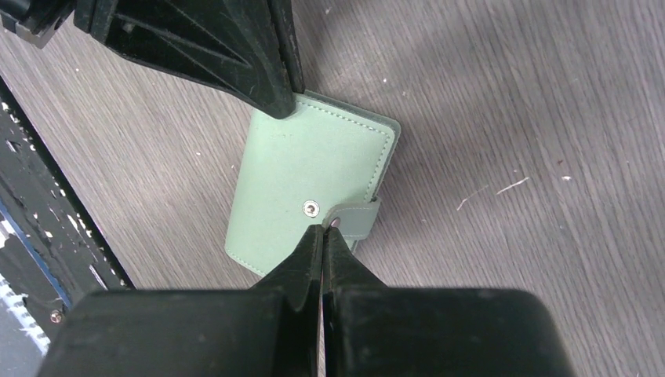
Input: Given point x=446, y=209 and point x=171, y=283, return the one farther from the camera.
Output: point x=171, y=283
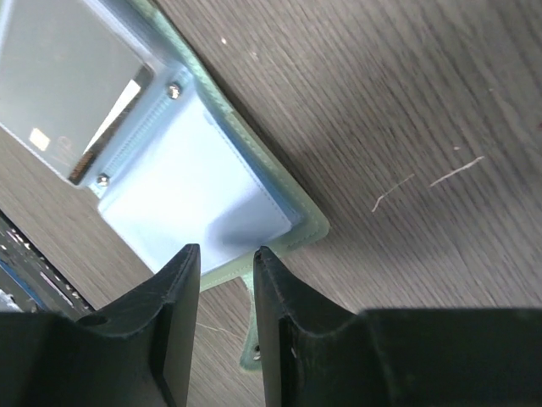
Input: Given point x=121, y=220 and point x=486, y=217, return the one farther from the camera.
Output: point x=121, y=220
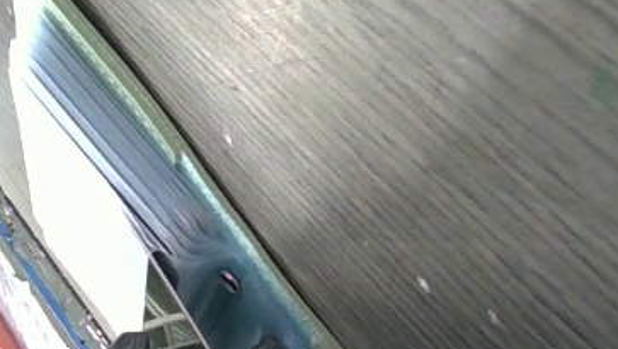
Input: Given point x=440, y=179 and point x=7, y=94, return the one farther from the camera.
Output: point x=7, y=94
